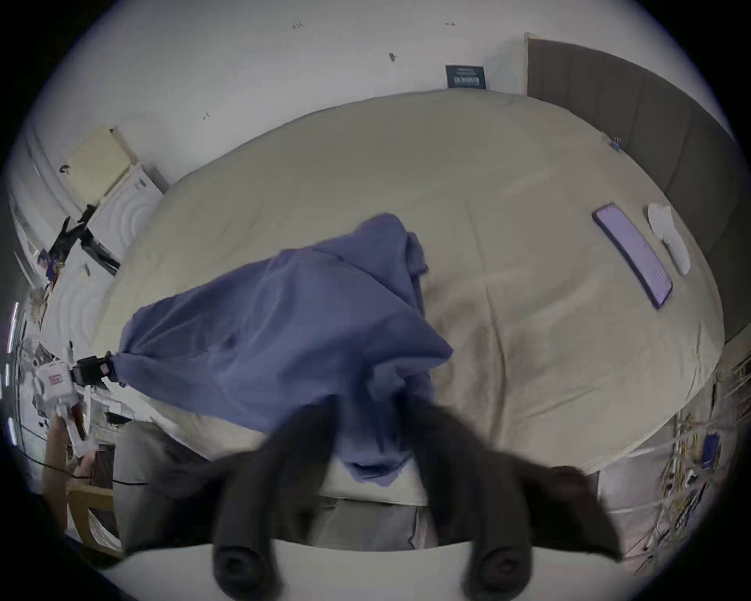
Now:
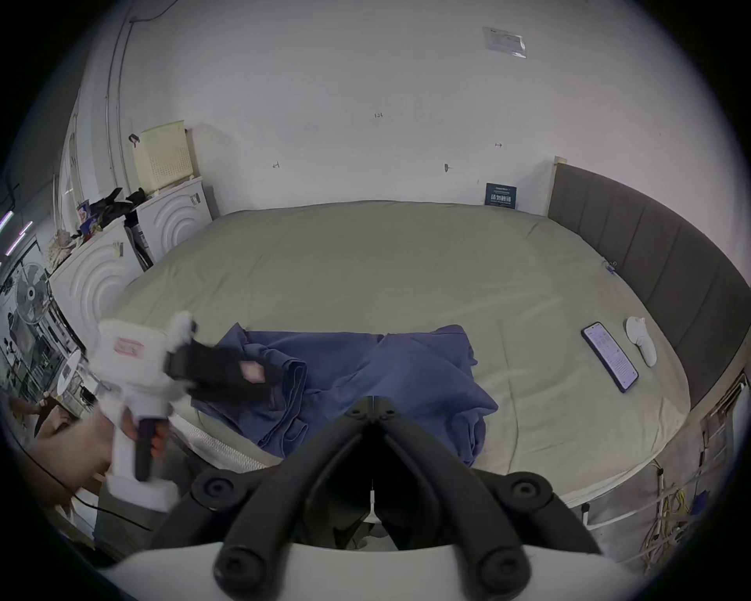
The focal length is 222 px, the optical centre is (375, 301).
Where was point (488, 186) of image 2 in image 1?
[448, 68]
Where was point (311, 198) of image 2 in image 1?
[251, 132]
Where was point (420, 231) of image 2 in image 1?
[362, 124]
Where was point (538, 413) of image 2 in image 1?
[539, 346]
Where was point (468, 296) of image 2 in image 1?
[417, 178]
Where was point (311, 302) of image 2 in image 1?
[228, 240]
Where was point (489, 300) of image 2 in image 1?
[450, 178]
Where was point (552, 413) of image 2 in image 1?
[563, 346]
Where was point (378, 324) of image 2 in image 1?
[292, 243]
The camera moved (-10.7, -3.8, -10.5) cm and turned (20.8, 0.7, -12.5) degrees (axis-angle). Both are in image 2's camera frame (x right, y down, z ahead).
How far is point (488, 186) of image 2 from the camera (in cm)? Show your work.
Same point in image 1: (448, 68)
Lens distortion: too large to triangulate
Estimated depth: about 97.5 cm
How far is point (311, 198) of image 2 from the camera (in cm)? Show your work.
Same point in image 1: (251, 132)
Lens distortion: too large to triangulate
Estimated depth: about 120.2 cm
